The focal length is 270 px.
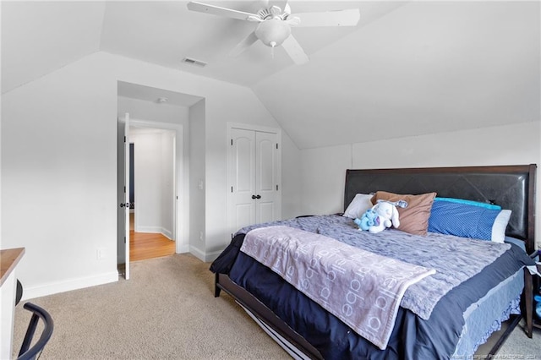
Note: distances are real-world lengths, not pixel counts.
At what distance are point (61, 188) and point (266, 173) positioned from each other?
2809mm

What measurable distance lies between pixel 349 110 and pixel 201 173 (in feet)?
7.58

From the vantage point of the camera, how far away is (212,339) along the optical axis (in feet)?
6.84

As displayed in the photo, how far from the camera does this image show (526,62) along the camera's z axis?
2156mm

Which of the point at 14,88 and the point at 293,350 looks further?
the point at 14,88

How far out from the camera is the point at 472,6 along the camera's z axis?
1.96m

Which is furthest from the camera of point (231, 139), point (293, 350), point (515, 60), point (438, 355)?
point (231, 139)

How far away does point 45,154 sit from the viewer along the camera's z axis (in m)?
2.82

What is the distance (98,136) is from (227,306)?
2.40 meters

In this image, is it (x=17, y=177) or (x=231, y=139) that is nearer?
(x=17, y=177)

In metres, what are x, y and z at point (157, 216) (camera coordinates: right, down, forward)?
(-2.38, 0.78, 5.65)

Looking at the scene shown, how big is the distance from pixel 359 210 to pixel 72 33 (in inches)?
139

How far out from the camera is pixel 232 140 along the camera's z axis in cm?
420

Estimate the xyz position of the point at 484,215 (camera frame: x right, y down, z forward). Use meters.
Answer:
(1.97, 0.32, 2.46)

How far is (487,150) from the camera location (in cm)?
280

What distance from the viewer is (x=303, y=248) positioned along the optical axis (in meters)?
1.99

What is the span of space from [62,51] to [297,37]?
2.29 meters

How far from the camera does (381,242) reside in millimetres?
2230

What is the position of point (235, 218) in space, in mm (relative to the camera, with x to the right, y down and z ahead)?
(-556, 609, 4238)

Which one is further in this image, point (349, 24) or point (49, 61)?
point (49, 61)

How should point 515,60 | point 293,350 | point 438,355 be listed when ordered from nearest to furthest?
1. point 438,355
2. point 293,350
3. point 515,60

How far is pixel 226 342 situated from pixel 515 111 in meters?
3.29

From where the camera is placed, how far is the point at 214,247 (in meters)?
3.99
